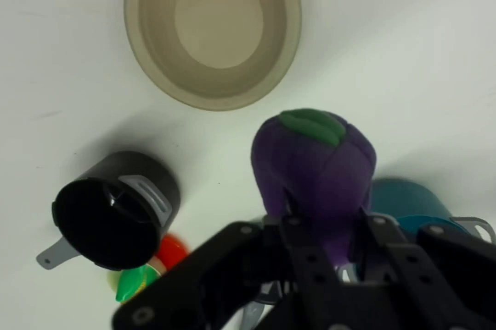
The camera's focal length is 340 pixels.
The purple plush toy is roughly 6.0 centimeters across.
